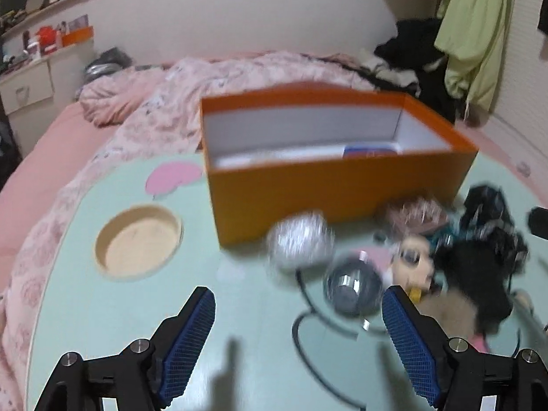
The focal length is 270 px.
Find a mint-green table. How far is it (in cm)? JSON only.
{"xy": [123, 315], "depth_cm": 13.9}
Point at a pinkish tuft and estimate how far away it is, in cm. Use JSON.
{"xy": [418, 214], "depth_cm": 20.1}
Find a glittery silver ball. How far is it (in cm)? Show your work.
Position in the image: (301, 243)
Opposite edges: (267, 252), (331, 231)
Span in pixels = sqrt((331 - 267)^2 + (252 - 231)^2) = 67 px
Physical span: about 4.3 cm
Distance from the camera = focal length * physical span / span in pixels = 270 * 4.3 / 67 = 17.3 cm
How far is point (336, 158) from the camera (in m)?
0.163
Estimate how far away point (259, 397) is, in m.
0.118
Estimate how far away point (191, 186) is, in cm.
23.9
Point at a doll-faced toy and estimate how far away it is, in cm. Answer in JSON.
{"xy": [413, 262], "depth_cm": 15.1}
